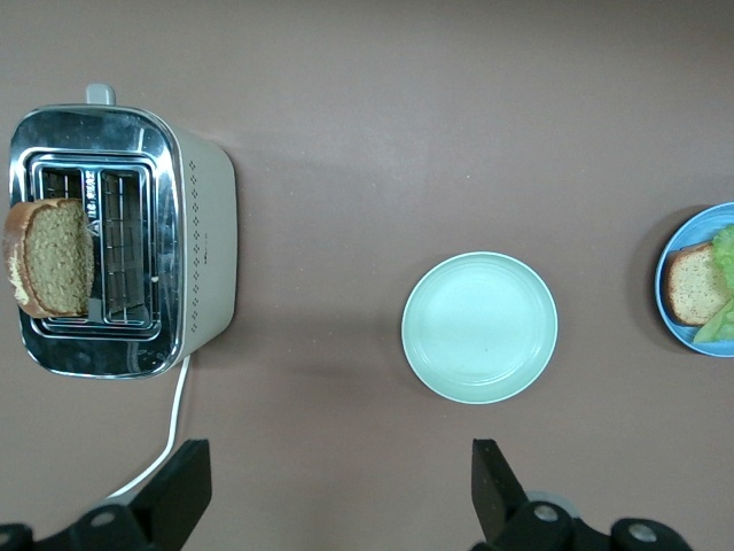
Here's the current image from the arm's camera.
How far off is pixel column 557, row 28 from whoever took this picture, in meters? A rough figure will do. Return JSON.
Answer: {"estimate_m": 0.54}
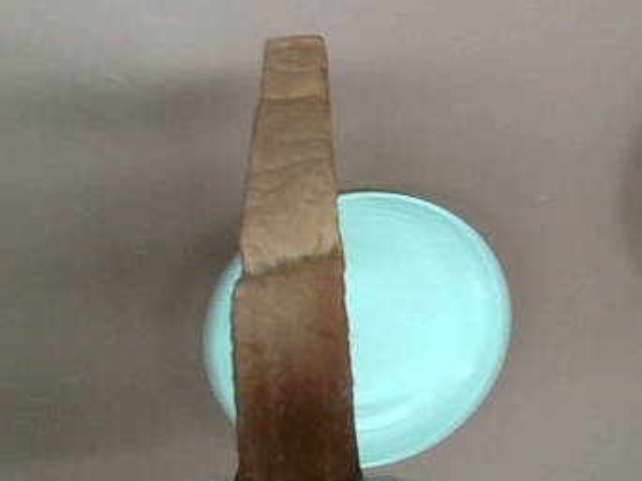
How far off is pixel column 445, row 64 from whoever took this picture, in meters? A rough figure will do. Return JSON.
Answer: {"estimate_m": 0.46}
